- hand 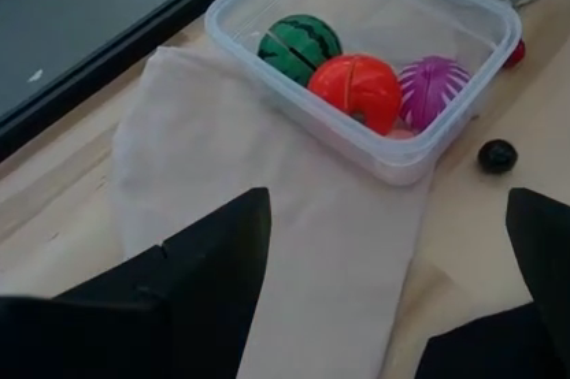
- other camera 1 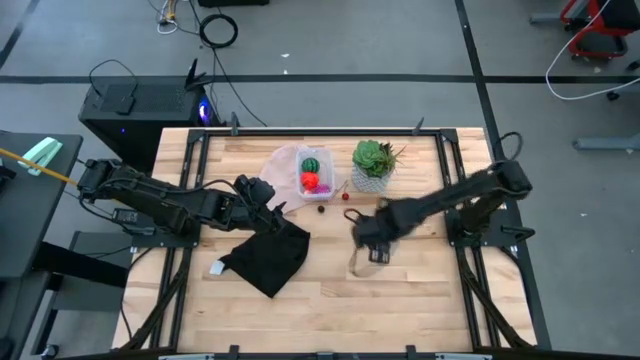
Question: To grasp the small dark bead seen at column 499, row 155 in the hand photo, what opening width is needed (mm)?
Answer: about 25 millimetres

